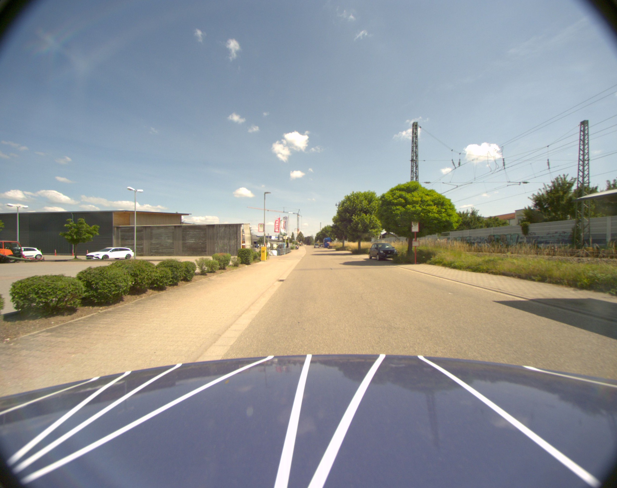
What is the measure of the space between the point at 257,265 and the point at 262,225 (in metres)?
4.99

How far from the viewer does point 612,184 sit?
20.4m

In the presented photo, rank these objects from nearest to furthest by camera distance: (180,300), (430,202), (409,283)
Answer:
(180,300) < (409,283) < (430,202)

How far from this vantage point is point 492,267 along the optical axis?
10.0 metres

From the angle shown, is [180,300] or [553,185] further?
[553,185]

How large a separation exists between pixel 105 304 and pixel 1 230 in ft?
135

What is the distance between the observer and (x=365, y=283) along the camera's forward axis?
9105 millimetres

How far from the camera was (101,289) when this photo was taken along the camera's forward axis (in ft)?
15.7

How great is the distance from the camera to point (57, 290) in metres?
4.06

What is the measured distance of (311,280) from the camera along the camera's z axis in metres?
10.2

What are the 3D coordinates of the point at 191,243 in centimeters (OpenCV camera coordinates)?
(-1848, -47, 3387)

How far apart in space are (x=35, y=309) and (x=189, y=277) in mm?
4394

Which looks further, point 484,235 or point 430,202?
point 484,235

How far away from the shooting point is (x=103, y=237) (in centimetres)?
3596

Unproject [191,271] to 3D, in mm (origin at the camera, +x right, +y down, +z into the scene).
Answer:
(-4490, 929, 8200)

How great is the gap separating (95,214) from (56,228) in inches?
323

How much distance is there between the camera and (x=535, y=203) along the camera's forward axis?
2821 centimetres

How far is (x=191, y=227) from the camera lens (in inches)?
1333

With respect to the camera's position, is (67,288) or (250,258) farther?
(250,258)

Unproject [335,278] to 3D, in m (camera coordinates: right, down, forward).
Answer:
(1.29, 1.56, 10.69)

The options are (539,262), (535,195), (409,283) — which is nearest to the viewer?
(409,283)

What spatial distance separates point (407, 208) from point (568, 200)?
85.7ft

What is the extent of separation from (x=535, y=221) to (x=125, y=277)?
129 ft
